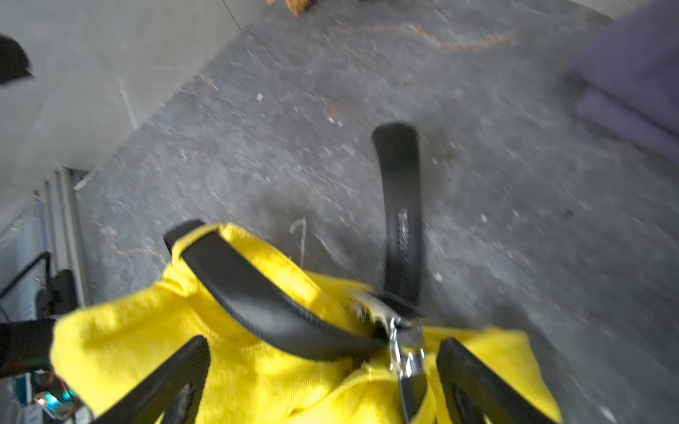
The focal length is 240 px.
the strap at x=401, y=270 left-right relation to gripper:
right
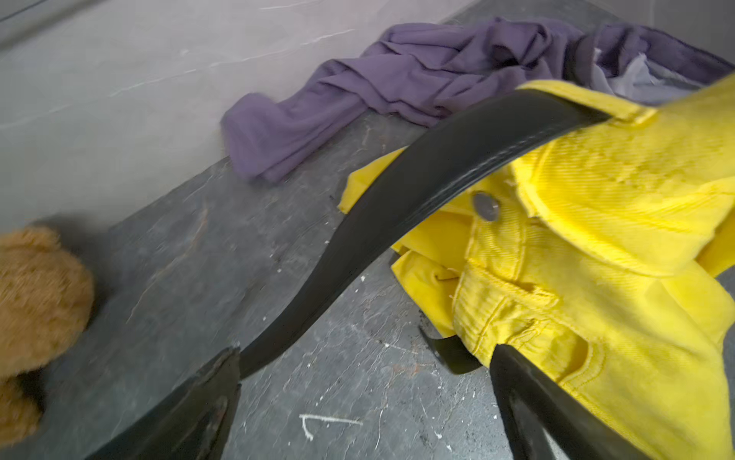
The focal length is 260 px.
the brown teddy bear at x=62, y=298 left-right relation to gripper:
left
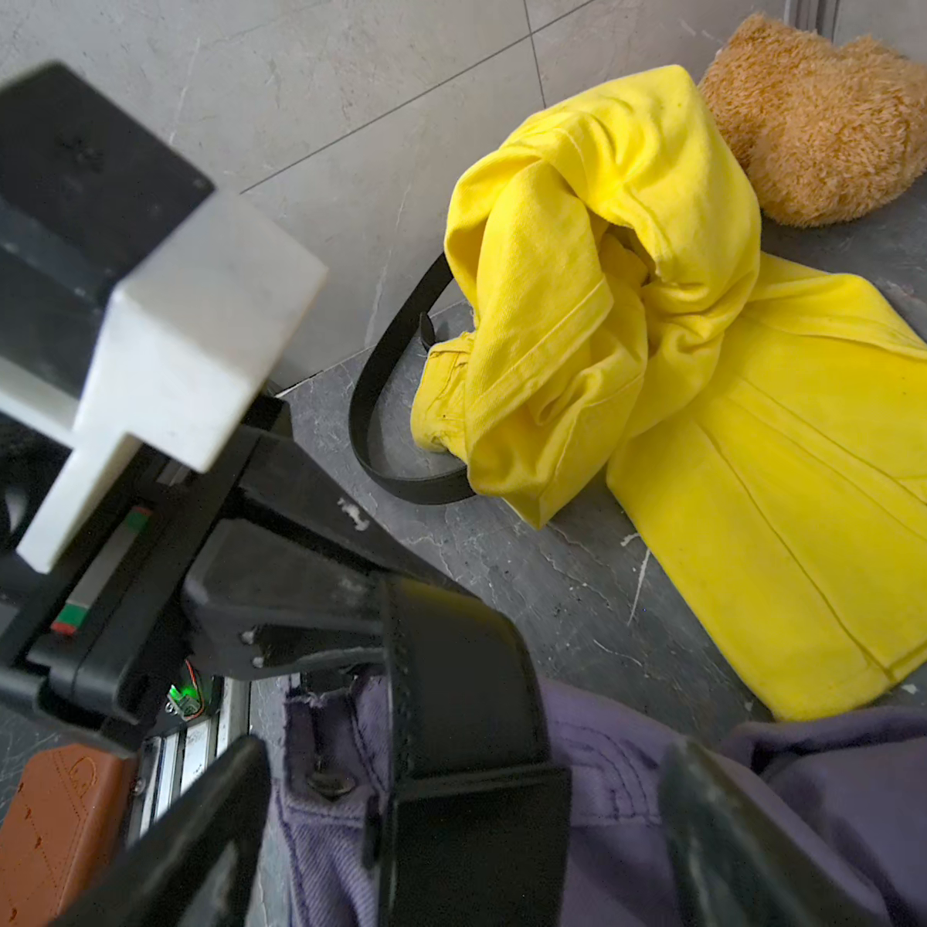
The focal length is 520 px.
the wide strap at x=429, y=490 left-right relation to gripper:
left
